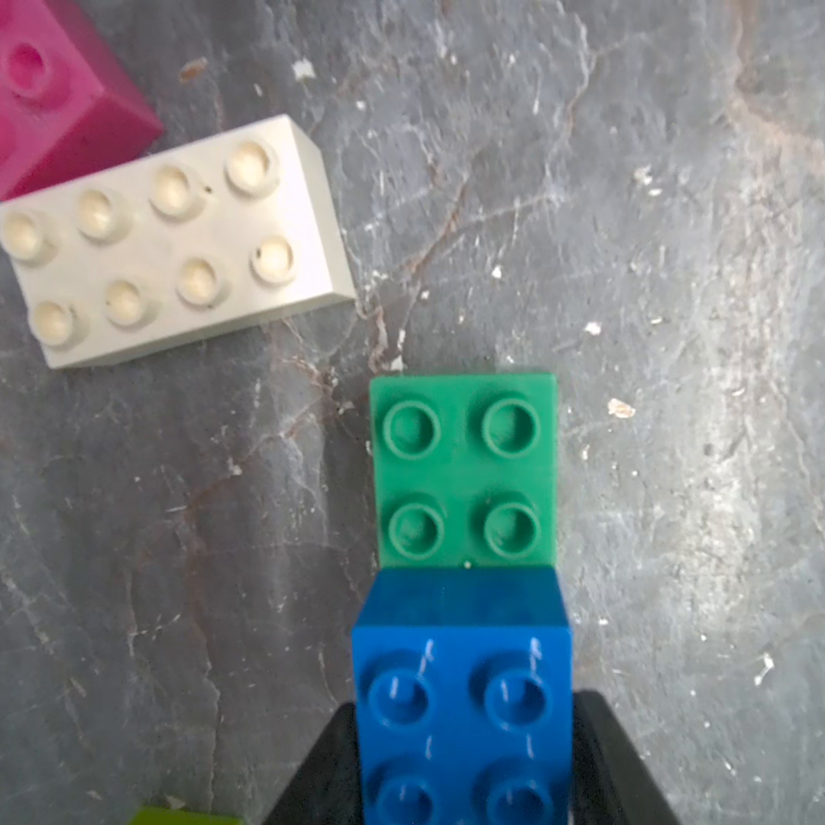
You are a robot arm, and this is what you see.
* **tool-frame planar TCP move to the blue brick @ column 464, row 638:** left by 0.0 cm, then up by 3.0 cm
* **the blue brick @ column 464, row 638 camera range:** 7.6 cm
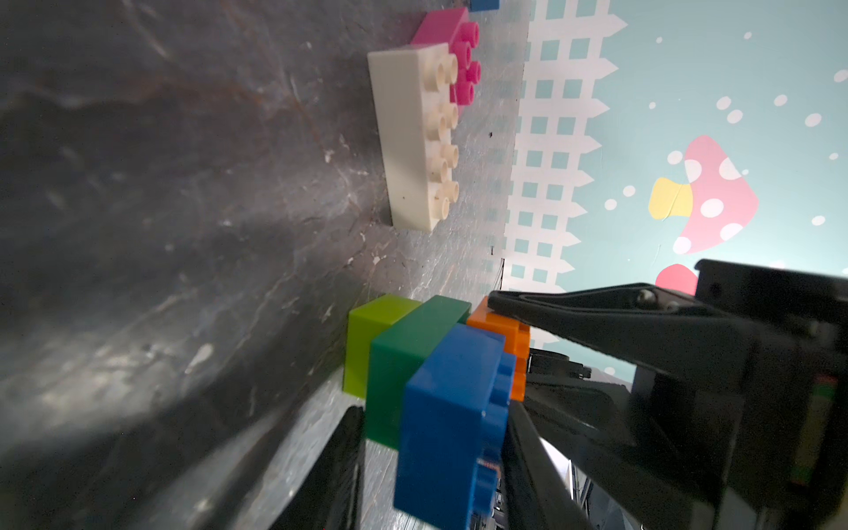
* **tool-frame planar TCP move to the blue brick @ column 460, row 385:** right by 0.9 cm, then up by 2.0 cm
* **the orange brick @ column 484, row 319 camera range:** 13.5 cm
